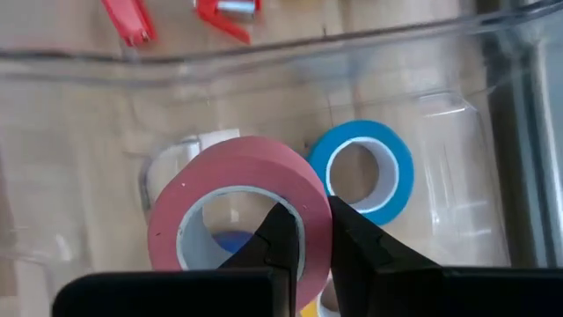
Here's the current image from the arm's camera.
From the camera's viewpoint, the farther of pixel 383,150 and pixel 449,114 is pixel 449,114.
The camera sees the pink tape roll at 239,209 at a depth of 185 mm.
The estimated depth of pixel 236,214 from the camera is 185 mm.
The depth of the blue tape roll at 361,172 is 187 mm.
